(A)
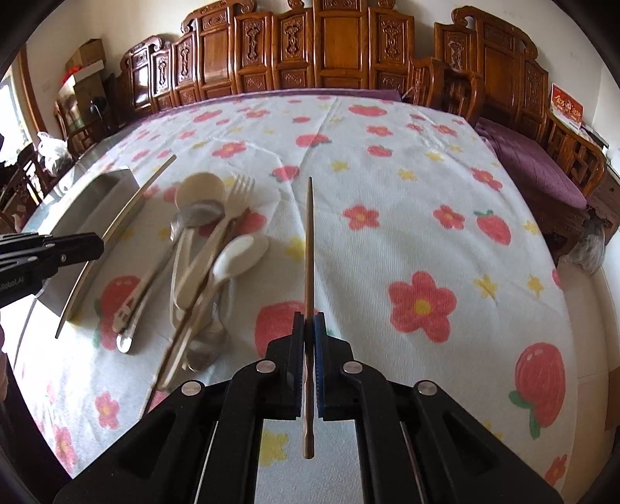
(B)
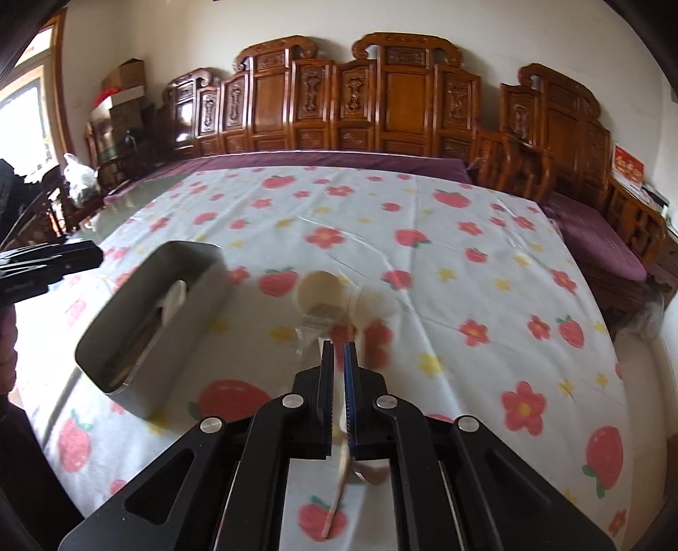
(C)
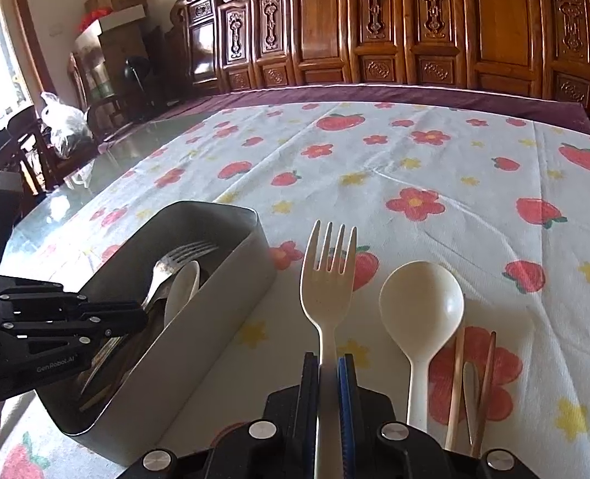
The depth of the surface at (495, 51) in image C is 0.863 metres.
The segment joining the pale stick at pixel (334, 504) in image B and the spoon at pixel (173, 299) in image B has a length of 0.271 metres.
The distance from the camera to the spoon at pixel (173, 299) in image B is 0.267 metres.
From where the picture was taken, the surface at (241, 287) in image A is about 0.180 metres away.
